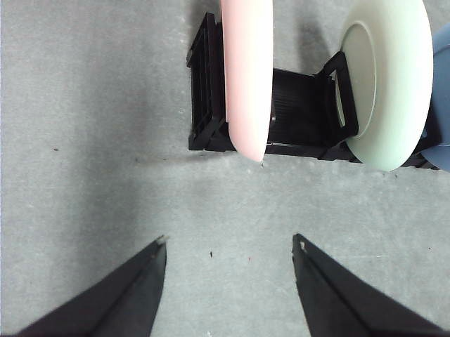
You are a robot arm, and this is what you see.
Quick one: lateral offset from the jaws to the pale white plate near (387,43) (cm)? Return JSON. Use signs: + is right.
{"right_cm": 13.0}
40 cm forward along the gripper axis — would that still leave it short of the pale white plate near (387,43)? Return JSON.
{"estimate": false}
